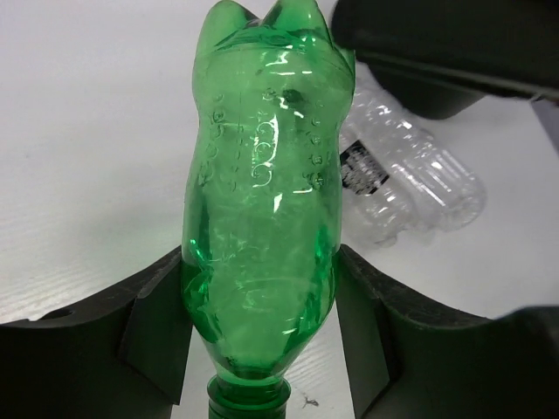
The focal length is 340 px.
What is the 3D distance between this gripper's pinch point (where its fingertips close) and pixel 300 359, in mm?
150

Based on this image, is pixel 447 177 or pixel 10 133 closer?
pixel 10 133

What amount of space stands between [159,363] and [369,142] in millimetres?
277

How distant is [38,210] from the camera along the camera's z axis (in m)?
0.221

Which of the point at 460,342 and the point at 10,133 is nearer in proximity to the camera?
the point at 460,342

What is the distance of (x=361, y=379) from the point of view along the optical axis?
9.0 centimetres

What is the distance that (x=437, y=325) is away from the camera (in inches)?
2.47

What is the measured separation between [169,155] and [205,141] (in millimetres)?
175

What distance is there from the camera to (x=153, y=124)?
0.893 feet

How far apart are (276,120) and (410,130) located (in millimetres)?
253

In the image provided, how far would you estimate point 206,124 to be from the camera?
0.362 ft

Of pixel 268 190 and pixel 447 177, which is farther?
pixel 447 177

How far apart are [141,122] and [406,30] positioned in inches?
9.04

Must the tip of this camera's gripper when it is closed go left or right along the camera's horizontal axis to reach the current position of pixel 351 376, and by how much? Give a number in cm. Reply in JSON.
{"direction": "right", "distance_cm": 2.7}

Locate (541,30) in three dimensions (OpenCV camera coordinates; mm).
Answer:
(64, -45, 83)

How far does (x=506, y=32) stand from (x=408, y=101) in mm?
336

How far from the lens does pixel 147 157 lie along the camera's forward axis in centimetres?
26.2

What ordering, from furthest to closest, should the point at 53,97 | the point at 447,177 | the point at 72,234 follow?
the point at 447,177
the point at 53,97
the point at 72,234

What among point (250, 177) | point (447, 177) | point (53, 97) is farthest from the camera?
point (447, 177)

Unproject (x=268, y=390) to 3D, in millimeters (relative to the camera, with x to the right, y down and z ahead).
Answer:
(-4, 57, 110)

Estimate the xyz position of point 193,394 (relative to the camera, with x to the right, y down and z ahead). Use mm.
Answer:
(-59, 120, 226)

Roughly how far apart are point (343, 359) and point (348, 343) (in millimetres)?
189

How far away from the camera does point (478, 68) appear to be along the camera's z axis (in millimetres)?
89

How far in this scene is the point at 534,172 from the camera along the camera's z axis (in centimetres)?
48.9

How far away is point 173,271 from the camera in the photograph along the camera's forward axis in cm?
11.0

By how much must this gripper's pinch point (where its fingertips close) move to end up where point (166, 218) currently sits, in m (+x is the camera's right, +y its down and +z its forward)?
(-0.080, -0.013, 0.104)

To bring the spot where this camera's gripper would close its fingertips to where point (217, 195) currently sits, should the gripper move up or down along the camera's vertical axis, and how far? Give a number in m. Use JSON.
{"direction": "up", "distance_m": 0.022}
